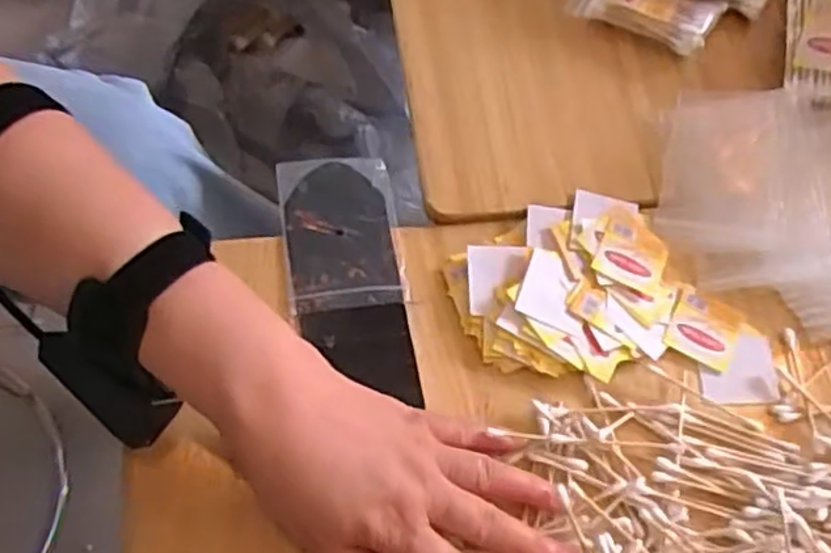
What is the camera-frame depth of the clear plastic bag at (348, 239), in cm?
46.4
